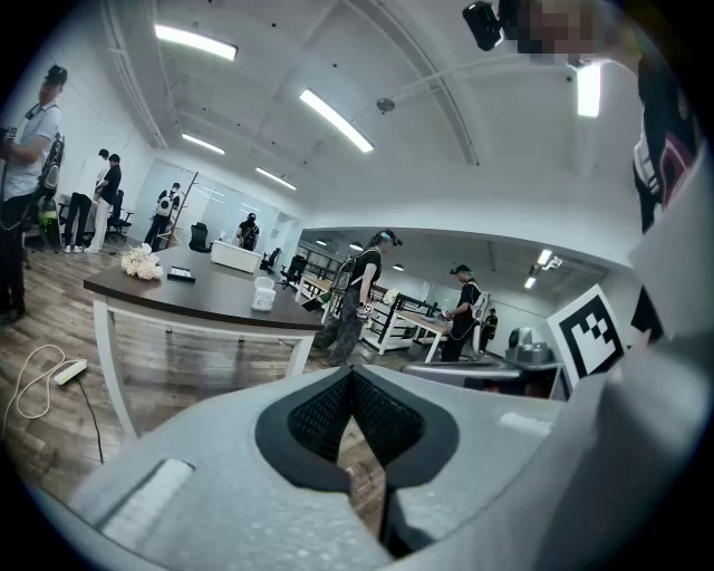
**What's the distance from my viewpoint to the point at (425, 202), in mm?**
2577 mm.

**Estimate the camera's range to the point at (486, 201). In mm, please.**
I'd say 1883 mm.

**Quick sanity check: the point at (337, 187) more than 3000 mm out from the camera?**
Yes.

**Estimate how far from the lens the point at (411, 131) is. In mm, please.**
It's 2186 mm away.

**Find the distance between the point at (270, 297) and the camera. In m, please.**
Approximately 0.57 m.

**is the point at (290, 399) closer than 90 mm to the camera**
Yes.

